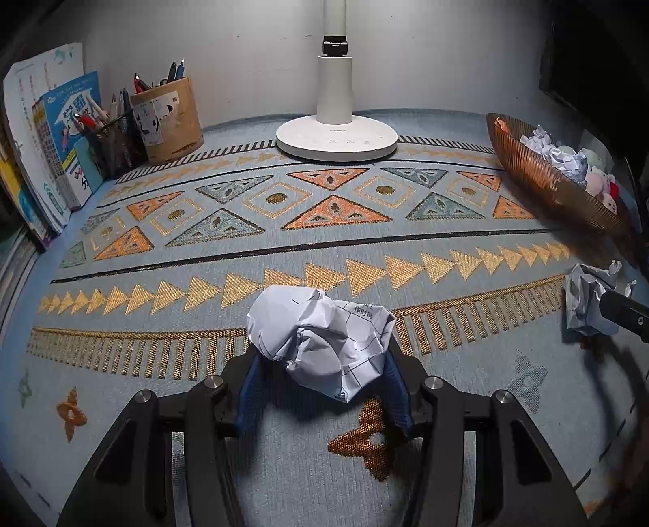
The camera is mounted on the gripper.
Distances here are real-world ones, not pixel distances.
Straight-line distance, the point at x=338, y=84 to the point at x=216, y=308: 30.2 centimetres.
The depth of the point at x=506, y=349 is 11.9 centimetres.
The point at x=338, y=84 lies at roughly 25.7 centimetres from the camera.
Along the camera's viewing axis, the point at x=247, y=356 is 9.5 centimetres out.
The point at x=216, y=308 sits 14.4 centimetres from the camera.
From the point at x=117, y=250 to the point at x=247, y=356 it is 19.6 centimetres.
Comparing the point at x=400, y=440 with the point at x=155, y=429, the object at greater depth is the point at x=400, y=440.
